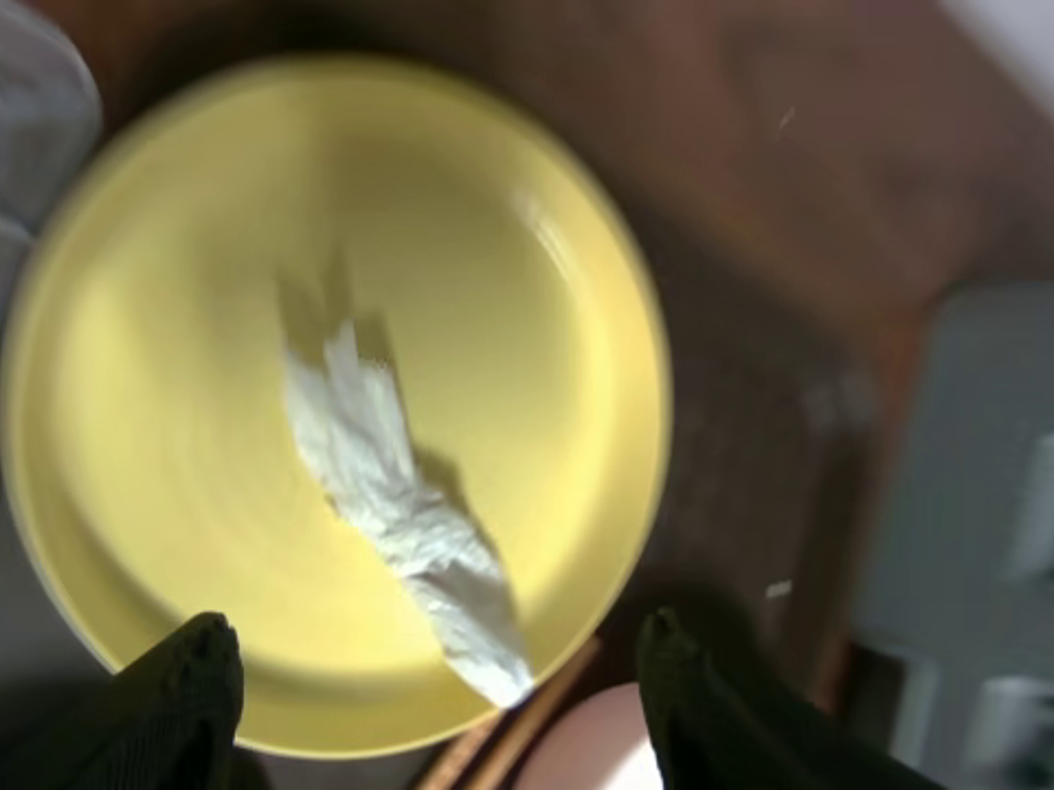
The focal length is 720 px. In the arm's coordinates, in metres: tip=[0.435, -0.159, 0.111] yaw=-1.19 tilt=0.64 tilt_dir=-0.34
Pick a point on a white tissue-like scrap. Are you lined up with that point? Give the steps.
White tissue-like scrap: pixel (343, 402)
Where the gripper would land if lowered vertically: (249, 521)
Gap right in the image: about 0.024 m
Gap up in the image: about 0.033 m
Image right, in the arm's axes = (cos(yaw), sin(yaw)) = (cos(-1.19), sin(-1.19)) = (0.372, -0.928)
Image up, in the arm's axes = (-sin(yaw), cos(yaw)) = (0.928, 0.372)
Move = gap right * image right + gap up * image up = 0.024 * (0.372, -0.928) + 0.033 * (0.928, 0.372) = (0.040, -0.010) m
Goal = tip + move = (0.435, -0.159) + (0.040, -0.010) = (0.475, -0.169) m
Length of the move = sqrt(0.040^2 + (-0.010)^2) = 0.041 m
Lined up (within 0.02 m)? 0.041 >= 0.02, so no
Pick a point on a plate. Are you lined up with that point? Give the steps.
Plate: pixel (332, 194)
Where the gripper would land if lowered vertically: (249, 521)
Gap right in the image: about 0.021 m
Gap up in the image: about 0.093 m
Image right, in the arm's axes = (cos(yaw), sin(yaw)) = (cos(-1.19), sin(-1.19)) = (0.372, -0.928)
Image up, in the arm's axes = (-sin(yaw), cos(yaw)) = (0.928, 0.372)
Move = gap right * image right + gap up * image up = 0.021 * (0.372, -0.928) + 0.093 * (0.928, 0.372) = (0.094, 0.015) m
Goal = tip + move = (0.435, -0.159) + (0.094, 0.015) = (0.529, -0.144) m
Length of the move = sqrt(0.094^2 + 0.015^2) = 0.095 m
Lined up (within 0.02 m)? 0.095 >= 0.02, so no
